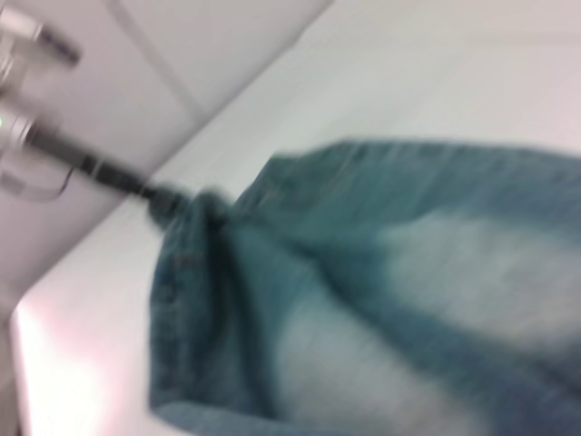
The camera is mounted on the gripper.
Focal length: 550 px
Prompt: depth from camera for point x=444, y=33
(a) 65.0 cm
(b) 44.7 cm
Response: a

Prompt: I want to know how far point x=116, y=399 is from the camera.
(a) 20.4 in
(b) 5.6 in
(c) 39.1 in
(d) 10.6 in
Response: a

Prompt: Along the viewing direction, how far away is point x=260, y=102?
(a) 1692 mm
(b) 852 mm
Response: b

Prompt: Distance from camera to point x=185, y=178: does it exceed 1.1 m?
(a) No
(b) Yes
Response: a

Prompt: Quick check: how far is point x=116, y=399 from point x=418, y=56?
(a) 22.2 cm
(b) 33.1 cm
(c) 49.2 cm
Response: c

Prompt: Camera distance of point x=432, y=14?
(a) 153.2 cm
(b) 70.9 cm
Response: b

